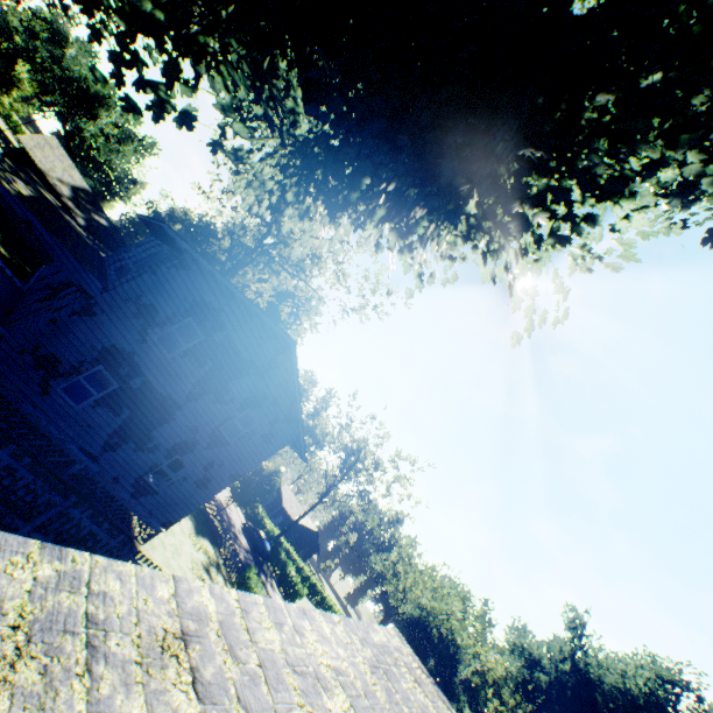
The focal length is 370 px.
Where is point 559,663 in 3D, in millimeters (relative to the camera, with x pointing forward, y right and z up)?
(53013, 28840, -43692)

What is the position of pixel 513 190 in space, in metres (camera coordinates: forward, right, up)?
(3.51, 1.46, 1.55)

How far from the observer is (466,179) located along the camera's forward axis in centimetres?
374

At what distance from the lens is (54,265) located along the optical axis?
2572 centimetres

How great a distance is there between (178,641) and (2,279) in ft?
73.8

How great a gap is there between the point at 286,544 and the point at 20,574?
5712cm

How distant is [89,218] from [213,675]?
135ft

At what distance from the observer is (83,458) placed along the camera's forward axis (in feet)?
45.5

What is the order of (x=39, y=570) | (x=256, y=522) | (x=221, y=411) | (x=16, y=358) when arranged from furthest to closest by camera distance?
1. (x=256, y=522)
2. (x=221, y=411)
3. (x=16, y=358)
4. (x=39, y=570)

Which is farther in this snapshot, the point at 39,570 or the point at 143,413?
the point at 143,413

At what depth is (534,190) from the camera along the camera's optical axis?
296 inches

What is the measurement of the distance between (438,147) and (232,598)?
5090mm

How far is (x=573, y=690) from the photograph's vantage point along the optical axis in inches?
2104

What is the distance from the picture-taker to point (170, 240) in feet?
47.6

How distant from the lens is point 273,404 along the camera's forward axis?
17.8 metres

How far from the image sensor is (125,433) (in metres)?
14.5

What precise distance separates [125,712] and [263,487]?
112 ft

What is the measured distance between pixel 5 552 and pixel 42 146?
41.5 meters

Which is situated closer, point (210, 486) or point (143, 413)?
point (143, 413)

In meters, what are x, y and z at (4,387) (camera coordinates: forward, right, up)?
(12.05, -11.57, -1.02)

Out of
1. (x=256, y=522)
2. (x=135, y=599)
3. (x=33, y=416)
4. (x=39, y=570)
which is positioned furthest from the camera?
(x=256, y=522)

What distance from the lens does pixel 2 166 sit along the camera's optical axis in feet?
43.2

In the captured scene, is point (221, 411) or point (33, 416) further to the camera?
point (221, 411)
